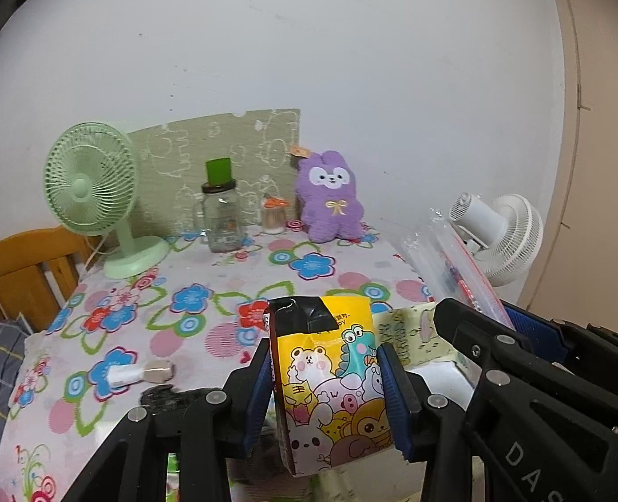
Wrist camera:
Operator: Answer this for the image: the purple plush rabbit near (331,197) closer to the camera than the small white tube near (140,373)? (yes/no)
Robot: No.
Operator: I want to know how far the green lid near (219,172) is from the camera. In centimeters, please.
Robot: Approximately 49 centimeters.
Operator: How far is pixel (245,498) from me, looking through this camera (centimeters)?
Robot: Approximately 15 centimeters.
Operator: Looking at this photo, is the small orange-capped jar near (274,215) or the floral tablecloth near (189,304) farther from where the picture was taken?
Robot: That's the small orange-capped jar.
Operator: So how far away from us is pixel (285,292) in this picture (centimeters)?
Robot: The camera is 42 centimeters from pixel (285,292).
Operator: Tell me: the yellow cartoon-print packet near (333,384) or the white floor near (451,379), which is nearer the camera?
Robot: Closer: the yellow cartoon-print packet
